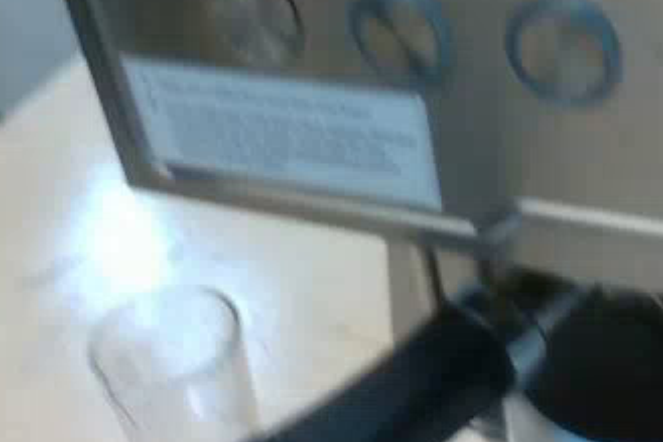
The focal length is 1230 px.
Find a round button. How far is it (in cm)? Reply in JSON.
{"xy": [561, 43], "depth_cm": 20.4}
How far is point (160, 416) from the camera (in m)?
0.41
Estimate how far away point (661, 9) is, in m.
0.19
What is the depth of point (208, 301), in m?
0.43
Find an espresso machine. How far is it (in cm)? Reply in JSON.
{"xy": [647, 37], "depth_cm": 19.6}
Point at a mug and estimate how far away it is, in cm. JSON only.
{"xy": [641, 372], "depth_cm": 31.6}
